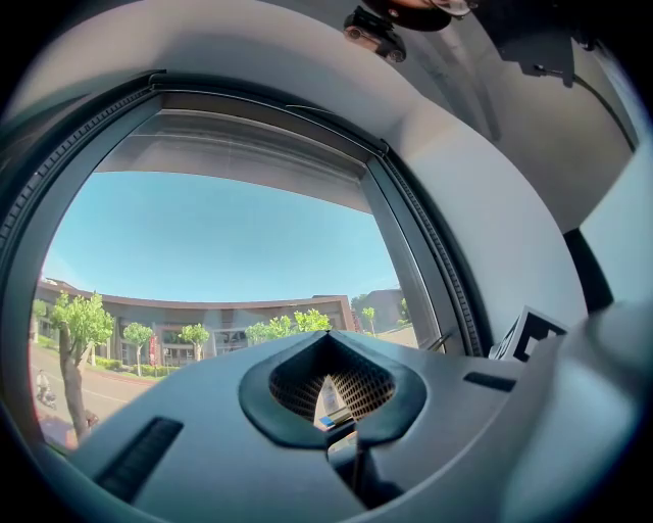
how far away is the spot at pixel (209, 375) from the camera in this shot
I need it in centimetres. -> roughly 4.7 cm
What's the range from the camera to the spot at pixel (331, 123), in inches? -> roughly 14.5 in
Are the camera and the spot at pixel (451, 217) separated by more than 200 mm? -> yep
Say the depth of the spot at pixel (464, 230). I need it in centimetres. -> roughly 35.3 cm
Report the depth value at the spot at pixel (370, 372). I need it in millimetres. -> roughly 64 mm
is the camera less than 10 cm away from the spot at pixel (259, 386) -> yep
